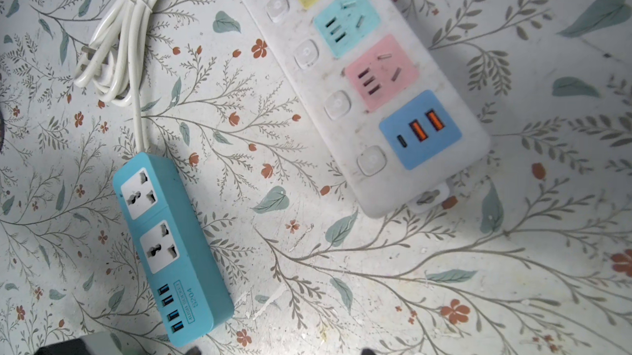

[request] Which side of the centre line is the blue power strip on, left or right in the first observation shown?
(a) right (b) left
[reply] b
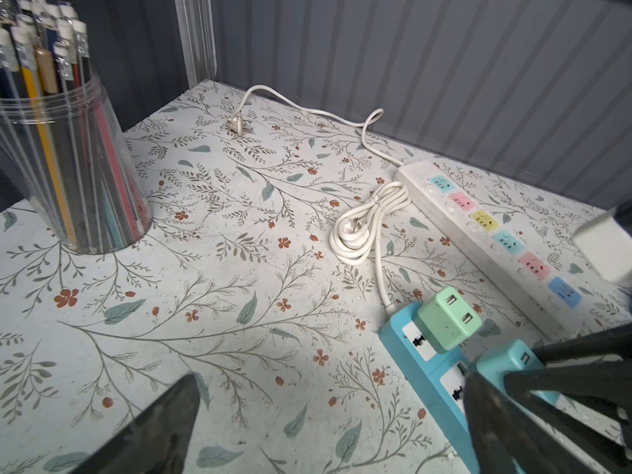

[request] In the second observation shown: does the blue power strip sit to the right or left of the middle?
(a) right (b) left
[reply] a
